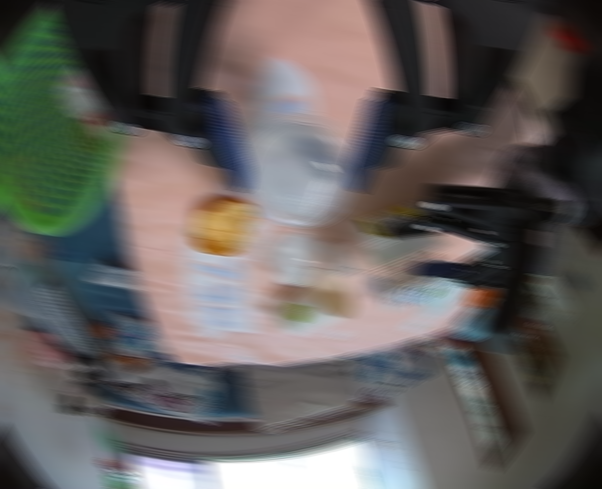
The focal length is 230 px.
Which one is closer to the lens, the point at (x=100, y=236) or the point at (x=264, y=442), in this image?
point at (x=100, y=236)
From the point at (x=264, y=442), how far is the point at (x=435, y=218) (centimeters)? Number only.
195.7
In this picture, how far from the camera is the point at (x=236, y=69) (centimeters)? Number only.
12.9
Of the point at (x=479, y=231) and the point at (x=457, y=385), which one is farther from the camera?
point at (x=457, y=385)
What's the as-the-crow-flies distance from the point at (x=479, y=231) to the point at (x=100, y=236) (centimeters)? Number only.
79.5
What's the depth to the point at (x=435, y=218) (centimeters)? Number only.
15.8
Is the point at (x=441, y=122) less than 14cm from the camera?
yes
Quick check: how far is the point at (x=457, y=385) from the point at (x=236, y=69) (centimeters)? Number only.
239.9
